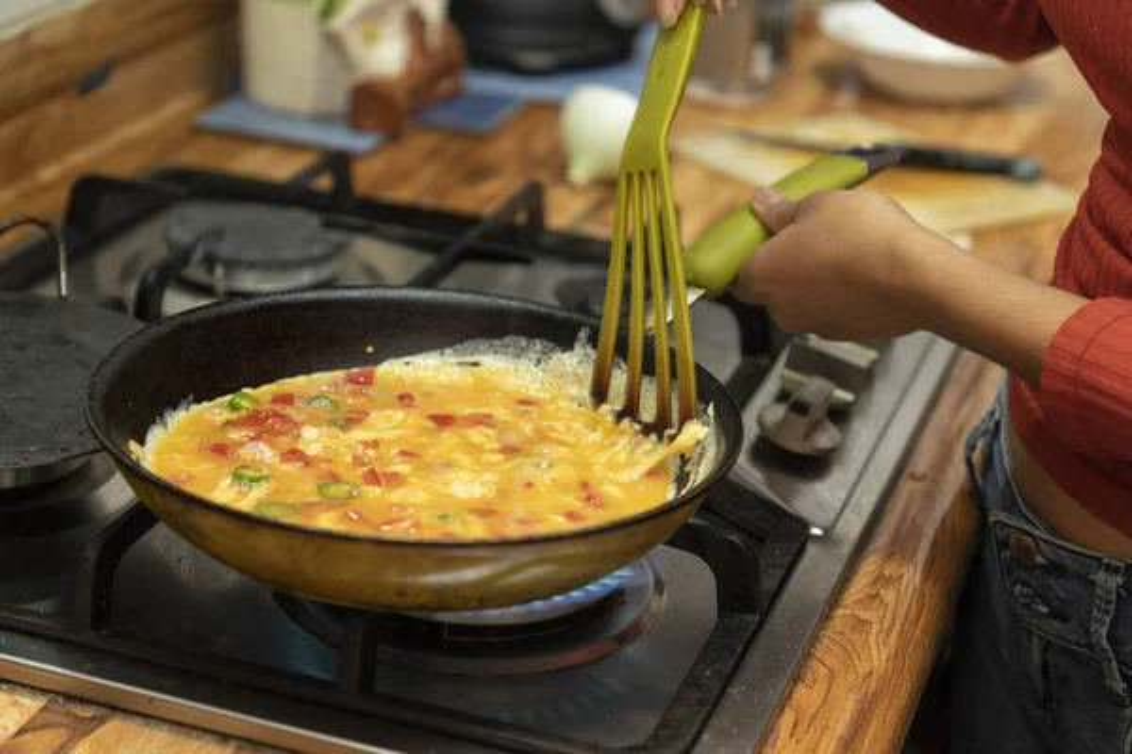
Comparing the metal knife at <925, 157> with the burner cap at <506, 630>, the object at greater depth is the metal knife.
